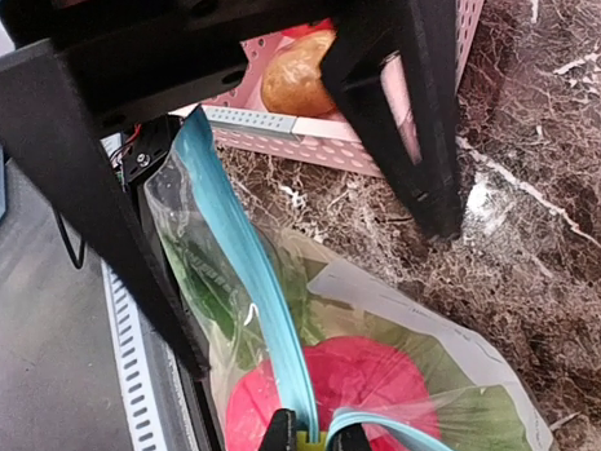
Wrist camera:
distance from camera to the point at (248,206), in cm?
Approximately 35.5 cm.
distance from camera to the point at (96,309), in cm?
Approximately 40.0 cm.
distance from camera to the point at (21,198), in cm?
Approximately 58.4 cm.
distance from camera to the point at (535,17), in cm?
Approximately 29.0 cm.
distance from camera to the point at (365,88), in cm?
Approximately 13.9 cm.
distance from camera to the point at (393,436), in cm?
Approximately 9.9 cm.
